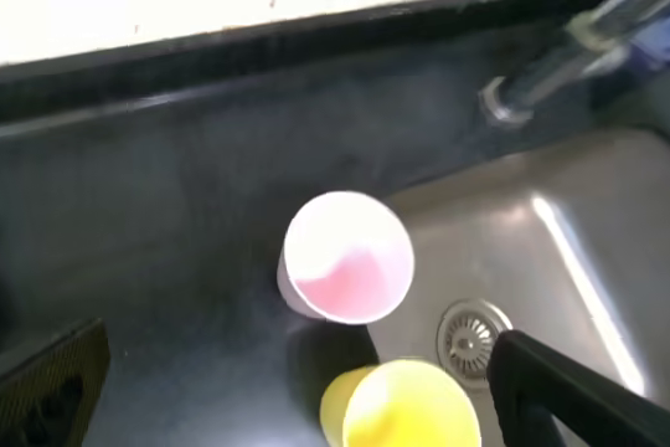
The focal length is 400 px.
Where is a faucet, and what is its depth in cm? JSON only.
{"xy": [597, 32], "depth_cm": 30.2}
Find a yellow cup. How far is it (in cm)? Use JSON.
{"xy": [417, 397], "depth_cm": 23.5}
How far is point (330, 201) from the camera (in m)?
0.255
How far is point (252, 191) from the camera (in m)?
0.328
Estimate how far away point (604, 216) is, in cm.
40.0
